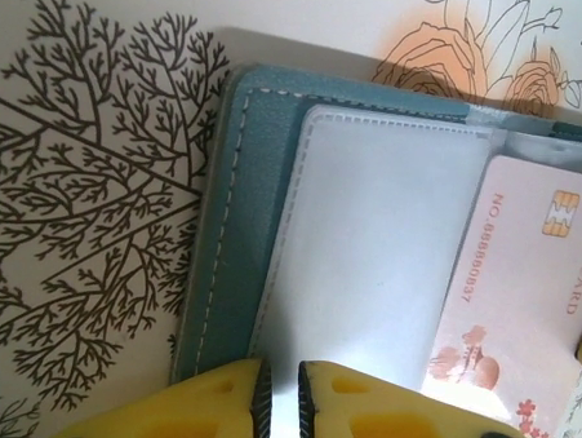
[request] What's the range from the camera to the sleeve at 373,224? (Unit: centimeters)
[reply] Somewhere near 9.5 cm.
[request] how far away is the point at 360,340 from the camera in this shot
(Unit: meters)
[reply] Roughly 0.105 m.
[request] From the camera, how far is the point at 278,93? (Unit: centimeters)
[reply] Depth: 7.5 cm.
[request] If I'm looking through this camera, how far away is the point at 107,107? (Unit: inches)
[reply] It's roughly 2.6 in from the lens.
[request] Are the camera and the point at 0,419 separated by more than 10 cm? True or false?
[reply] false
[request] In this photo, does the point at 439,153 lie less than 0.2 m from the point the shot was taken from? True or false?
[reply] true
